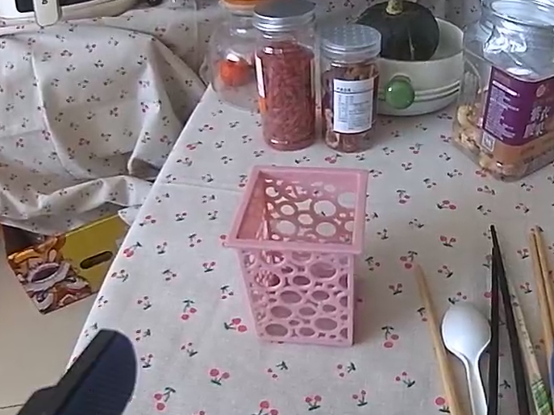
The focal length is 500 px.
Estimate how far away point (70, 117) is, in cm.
61.0
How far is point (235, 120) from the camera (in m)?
0.554
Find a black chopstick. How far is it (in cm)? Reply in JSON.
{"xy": [499, 269], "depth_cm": 37.8}
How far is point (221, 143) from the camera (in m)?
0.519
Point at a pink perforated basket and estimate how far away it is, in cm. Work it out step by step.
Position in the image: (297, 226)
Endpoints: (284, 341), (300, 167)
Apparent span = √((300 - 284)² + (341 - 167)²) = 175 px
True span ≈ 11.9 cm
Depth = focal length · true span / apparent span = 500 · 11.9 / 175 = 34.0 cm
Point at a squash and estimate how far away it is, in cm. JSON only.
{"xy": [410, 30], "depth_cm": 52.1}
